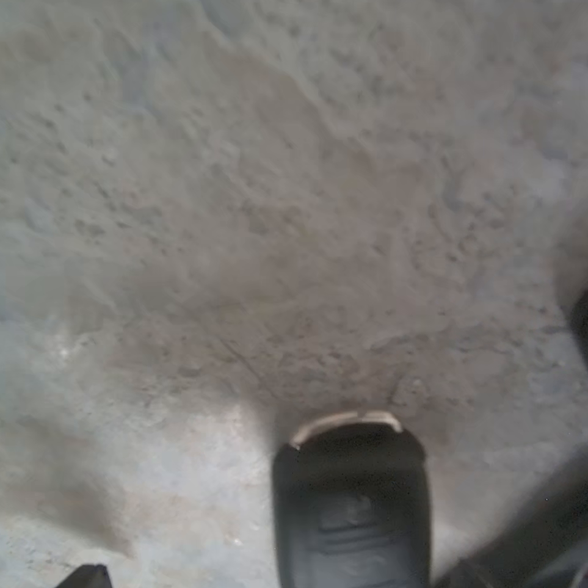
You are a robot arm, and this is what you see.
Operator: Identify whether the end effector should move up or down in the wrist image to point at the black car key at (349, 468).
Robot: up
Operator: The black car key at (349, 468) right of the gripper? Reply YES or NO.
Robot: YES
